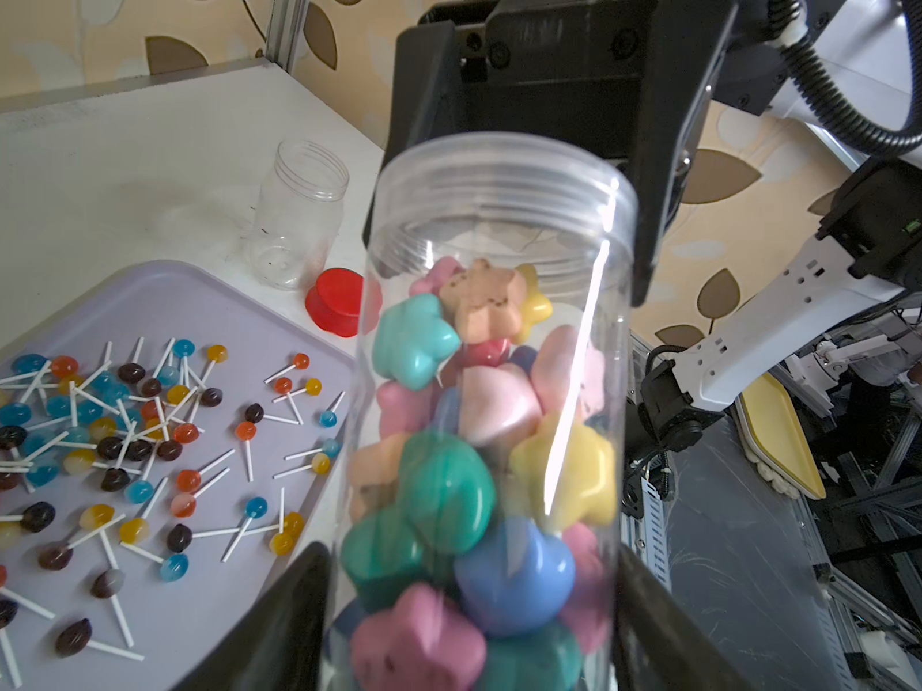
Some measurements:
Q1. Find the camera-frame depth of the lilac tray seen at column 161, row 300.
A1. around 33.6 cm

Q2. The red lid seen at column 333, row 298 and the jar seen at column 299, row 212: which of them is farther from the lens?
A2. the red lid

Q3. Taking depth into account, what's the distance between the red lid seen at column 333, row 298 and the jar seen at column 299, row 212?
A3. around 8.8 cm

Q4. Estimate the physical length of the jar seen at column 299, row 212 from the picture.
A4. around 14.1 cm

